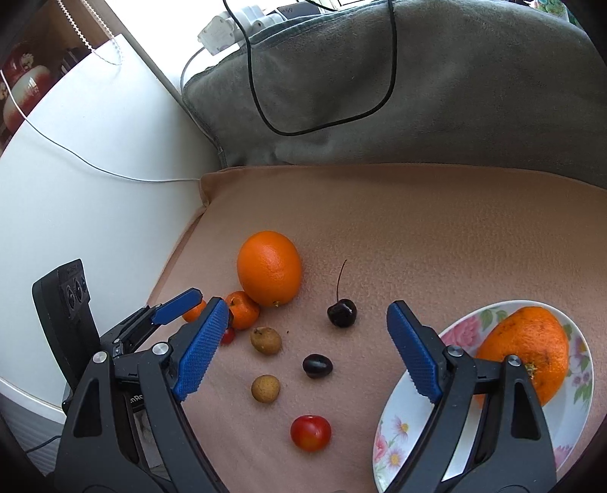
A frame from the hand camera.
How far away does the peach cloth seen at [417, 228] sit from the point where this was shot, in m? 0.211
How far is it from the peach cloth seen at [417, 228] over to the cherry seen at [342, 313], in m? 0.111
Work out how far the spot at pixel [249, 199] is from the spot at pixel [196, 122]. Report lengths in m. 0.174
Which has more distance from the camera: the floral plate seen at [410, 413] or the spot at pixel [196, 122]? spot at pixel [196, 122]
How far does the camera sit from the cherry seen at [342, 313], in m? 0.184
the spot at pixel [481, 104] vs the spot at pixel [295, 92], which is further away spot at pixel [295, 92]
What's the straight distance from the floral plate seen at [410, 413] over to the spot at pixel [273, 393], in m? 0.114
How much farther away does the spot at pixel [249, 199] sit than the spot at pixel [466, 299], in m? 0.204
